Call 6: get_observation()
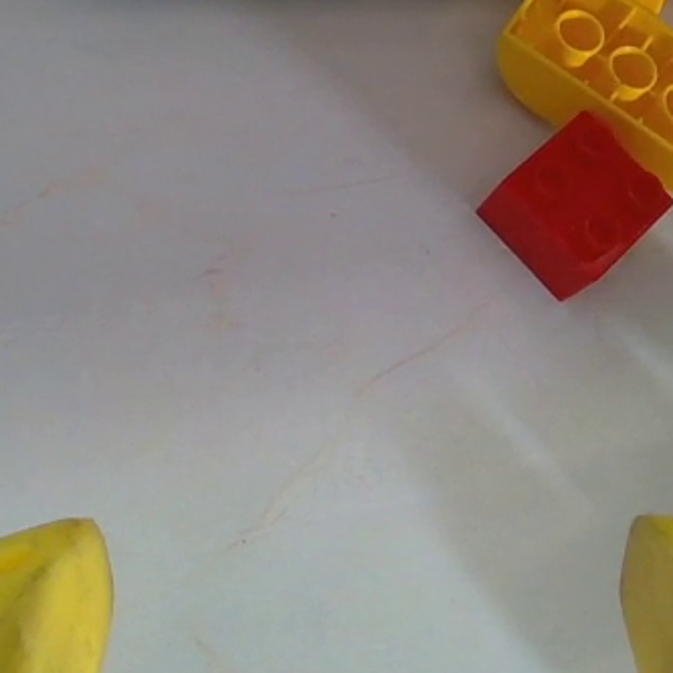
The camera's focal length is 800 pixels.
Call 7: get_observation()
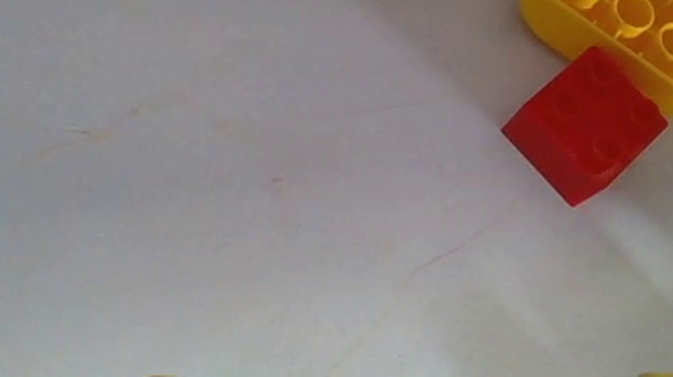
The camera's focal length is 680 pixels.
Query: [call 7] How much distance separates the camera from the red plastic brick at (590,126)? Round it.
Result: 7 inches
